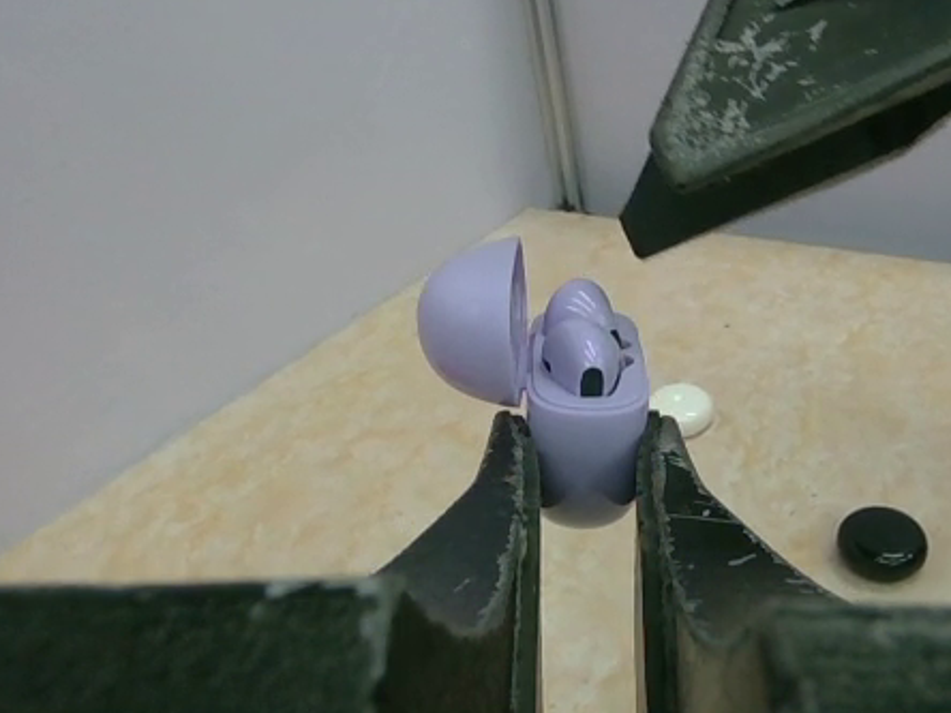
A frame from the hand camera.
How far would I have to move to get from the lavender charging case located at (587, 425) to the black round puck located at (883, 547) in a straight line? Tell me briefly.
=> Estimated: 15.1 inches.
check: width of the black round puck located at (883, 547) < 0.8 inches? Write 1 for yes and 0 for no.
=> 0
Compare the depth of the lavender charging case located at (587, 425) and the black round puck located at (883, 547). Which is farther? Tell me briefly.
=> It's the black round puck.
